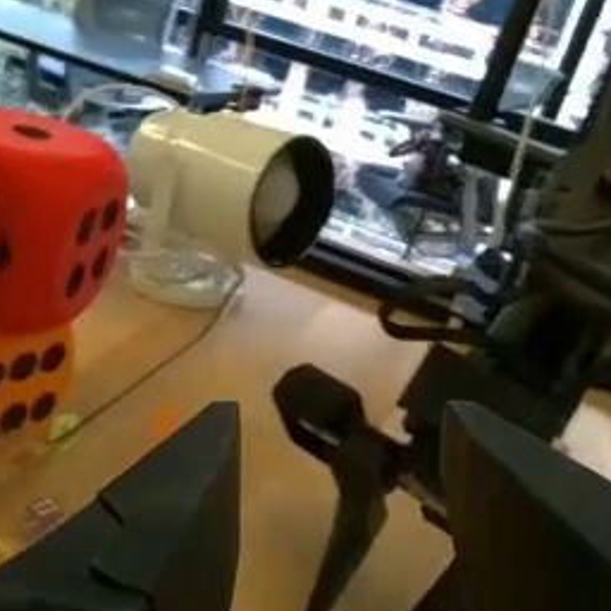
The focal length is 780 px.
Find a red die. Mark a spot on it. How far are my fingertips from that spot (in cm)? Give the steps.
Where the fingertips would meet: at (333, 436), depth ≈ 11.0 cm
Red die: at (51, 170), depth ≈ 33.1 cm
Forward = object depth - fingertip depth = 33.1 - 11.0 = 22.1 cm
Right of the fingertips ≈ -10.1 cm
Down from the fingertips ≈ -7.5 cm
Total distance = sqrt(forward^2 + right^2 + down^2) = sqrt(22.1^2 + (-10.1)^2 + (-7.5)^2) = 25.4 cm
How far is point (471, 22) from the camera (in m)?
2.807
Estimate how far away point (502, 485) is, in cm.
8.4
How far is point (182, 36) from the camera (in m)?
3.179
